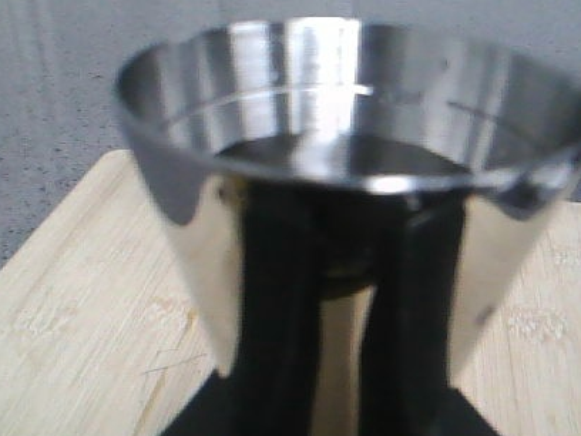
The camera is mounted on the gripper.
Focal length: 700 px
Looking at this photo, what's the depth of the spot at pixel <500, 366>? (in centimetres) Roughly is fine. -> I'd estimate 22 centimetres.
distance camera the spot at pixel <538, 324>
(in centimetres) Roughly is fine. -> 24 centimetres from the camera.
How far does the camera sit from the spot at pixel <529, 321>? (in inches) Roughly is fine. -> 9 inches.
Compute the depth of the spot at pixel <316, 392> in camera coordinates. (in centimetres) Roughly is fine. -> Its depth is about 7 centimetres.
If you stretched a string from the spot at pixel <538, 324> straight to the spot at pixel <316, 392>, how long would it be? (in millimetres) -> roughly 185 millimetres
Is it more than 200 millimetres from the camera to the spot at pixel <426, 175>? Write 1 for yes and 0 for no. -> 0
